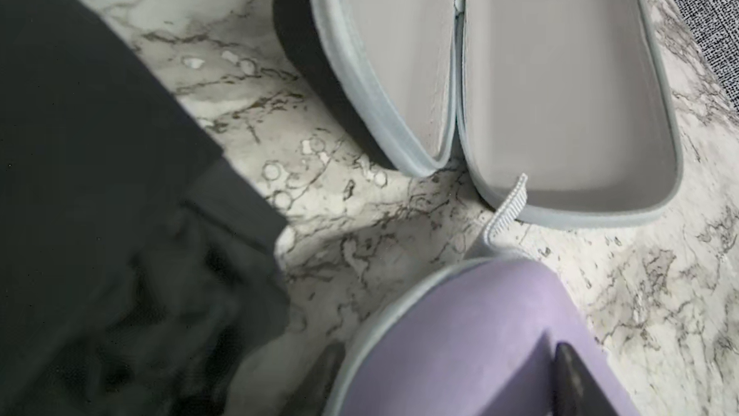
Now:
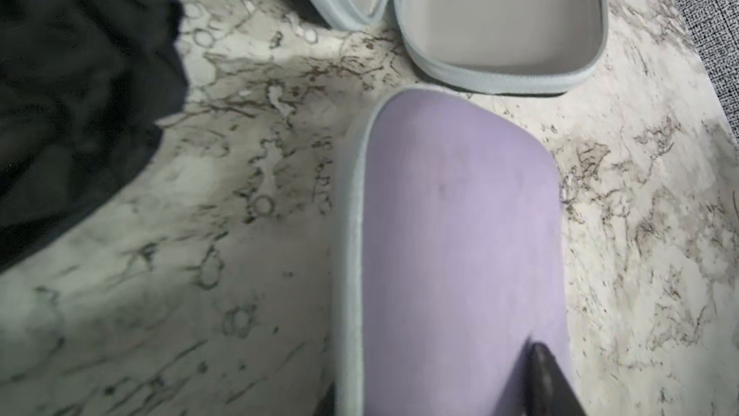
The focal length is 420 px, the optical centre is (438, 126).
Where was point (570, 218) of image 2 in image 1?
[645, 345]
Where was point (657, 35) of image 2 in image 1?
[703, 117]
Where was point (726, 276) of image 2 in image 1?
out of view
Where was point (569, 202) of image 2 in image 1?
[642, 326]
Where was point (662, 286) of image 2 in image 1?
out of view
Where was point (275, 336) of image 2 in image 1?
out of view
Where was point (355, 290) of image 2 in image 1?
out of view
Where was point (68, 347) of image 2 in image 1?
out of view
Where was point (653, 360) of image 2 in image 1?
out of view
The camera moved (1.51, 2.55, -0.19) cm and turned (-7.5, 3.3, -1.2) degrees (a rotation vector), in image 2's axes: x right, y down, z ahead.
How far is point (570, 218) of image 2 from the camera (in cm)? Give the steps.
In image 1: (645, 345)
Lens distortion: small, but non-square pixels can throw off triangulation
Depth ≈ 20.1 cm
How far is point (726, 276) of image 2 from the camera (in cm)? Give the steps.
In image 1: out of view, so can't triangulate
Depth ≈ 30.9 cm
